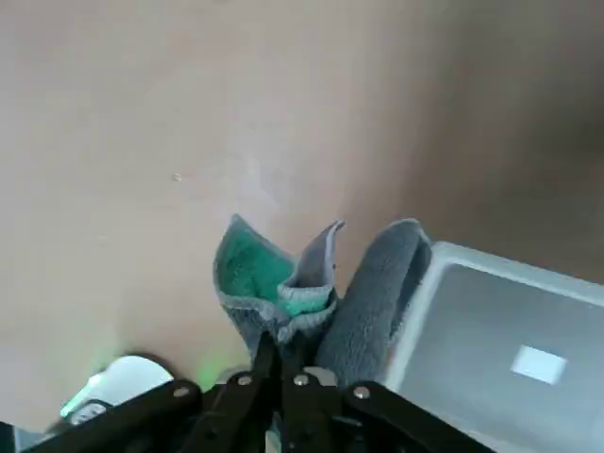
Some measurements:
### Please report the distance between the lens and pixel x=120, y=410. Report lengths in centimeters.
9.5

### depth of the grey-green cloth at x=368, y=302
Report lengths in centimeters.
17.9

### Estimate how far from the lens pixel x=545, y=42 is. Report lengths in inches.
13.4

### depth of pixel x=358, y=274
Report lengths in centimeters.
19.2

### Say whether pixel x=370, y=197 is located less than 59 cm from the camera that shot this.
Yep

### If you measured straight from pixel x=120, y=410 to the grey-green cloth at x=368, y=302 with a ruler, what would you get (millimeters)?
116

